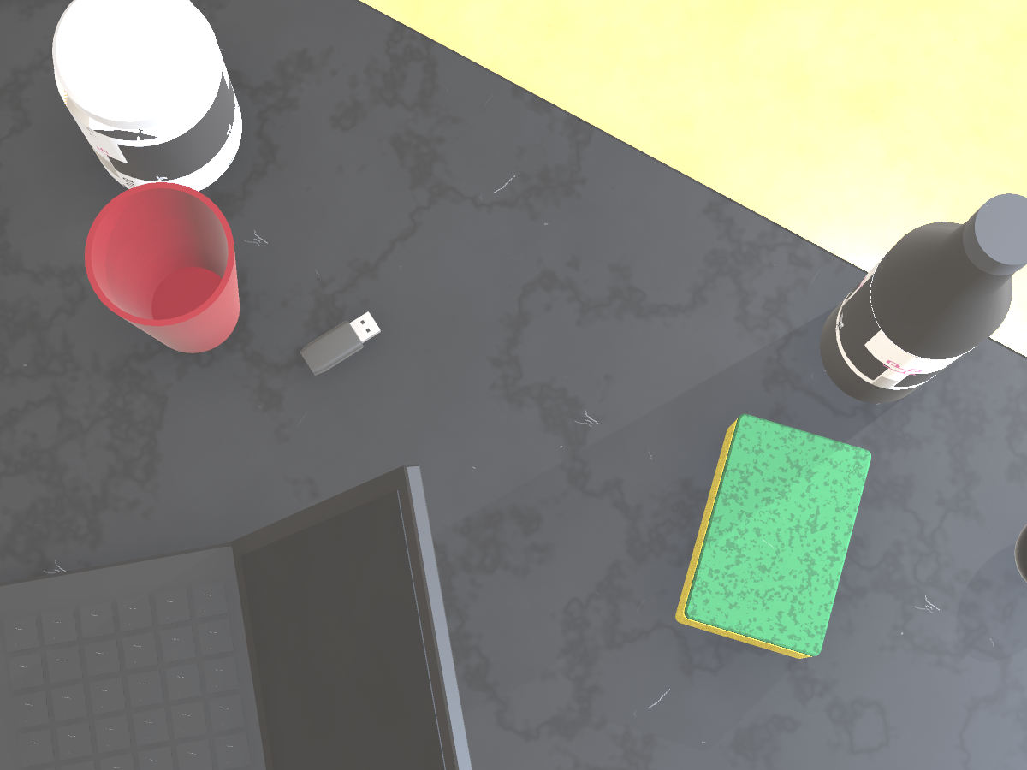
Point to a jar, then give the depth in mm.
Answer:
(148, 90), 825 mm

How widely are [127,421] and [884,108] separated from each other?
0.918 m

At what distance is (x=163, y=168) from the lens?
2.903 ft

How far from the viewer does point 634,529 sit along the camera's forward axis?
0.916 metres

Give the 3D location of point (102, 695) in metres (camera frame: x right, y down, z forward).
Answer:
(-0.205, 0.155, 0.877)

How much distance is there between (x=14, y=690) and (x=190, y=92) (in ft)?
1.014

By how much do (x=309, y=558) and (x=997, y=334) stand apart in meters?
0.925

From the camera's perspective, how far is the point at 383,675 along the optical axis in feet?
2.520

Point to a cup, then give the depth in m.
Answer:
(166,265), 0.917 m

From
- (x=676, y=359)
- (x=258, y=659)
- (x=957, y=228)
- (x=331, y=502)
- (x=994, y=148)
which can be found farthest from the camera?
(x=994, y=148)

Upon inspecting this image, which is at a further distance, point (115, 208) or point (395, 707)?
point (115, 208)

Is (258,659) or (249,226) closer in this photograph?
(258,659)

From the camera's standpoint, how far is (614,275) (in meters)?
0.941

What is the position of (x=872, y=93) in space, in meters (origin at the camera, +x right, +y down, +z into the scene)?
(0.328, -0.266, 1.610)

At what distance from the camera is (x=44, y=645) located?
0.882 metres

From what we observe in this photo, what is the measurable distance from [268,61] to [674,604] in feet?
1.195

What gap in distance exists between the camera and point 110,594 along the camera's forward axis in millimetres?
888

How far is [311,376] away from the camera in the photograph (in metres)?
0.925

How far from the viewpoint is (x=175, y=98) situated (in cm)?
82.5
